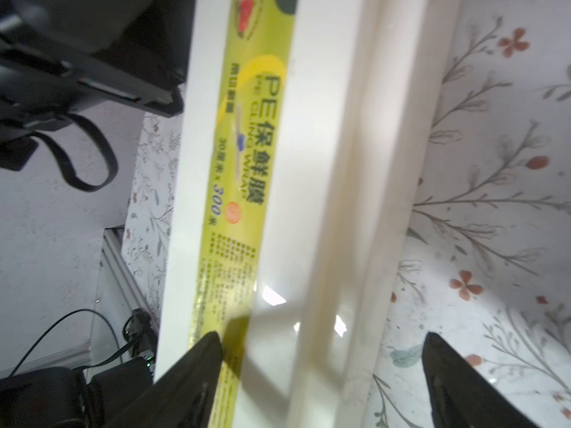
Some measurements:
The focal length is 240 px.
(1) gripper to the yellow-green label: go left or go right?
Solution: My answer: left.
(2) How far is the yellow-green label beyond where the jaws currently end, along the gripper axis? Use cm.
Solution: About 3.8 centimetres, forward only.
(3) Based on the hand-eye camera, up or down to aim at the yellow-green label?
Solution: Up in the wrist-cam view.
